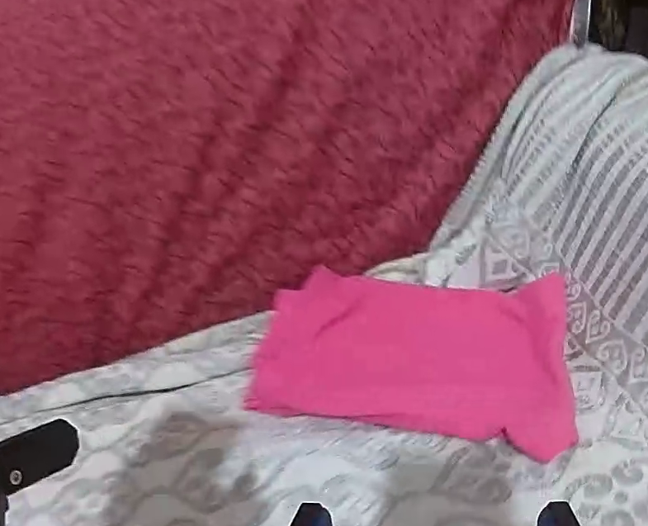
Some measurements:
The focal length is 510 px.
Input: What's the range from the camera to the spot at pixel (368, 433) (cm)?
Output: about 38.3cm
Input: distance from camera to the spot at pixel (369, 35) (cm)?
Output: about 48.8cm
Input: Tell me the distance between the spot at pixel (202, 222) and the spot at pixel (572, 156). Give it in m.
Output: about 0.364m
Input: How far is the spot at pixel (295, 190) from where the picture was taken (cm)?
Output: about 52.5cm
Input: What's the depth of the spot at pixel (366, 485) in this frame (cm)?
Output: about 33.7cm
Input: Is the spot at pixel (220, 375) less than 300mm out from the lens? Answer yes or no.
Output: no
